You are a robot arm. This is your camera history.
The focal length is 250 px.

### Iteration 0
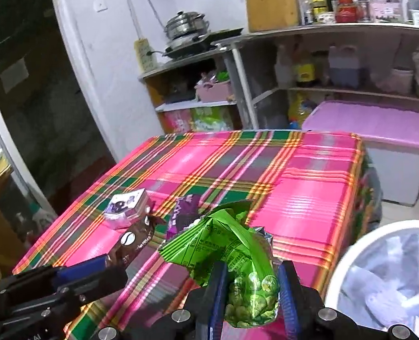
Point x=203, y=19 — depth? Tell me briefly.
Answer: Roughly 1478 mm.
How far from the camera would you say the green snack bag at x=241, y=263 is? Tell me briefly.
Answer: Roughly 112 mm from the viewpoint.
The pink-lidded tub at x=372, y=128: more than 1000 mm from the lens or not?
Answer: no

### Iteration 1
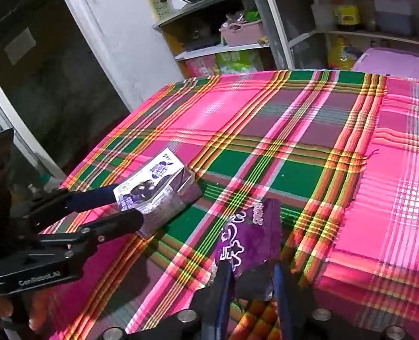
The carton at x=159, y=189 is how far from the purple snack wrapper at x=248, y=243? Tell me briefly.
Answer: Somewhere around 121 mm.
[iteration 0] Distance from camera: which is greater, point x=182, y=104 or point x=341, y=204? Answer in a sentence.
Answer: Point x=182, y=104 is further away.
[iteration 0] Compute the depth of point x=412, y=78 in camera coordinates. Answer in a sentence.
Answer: The depth is 754 mm.
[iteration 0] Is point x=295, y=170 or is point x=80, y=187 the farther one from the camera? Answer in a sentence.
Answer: Point x=80, y=187 is more distant.
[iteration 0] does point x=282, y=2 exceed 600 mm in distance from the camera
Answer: yes
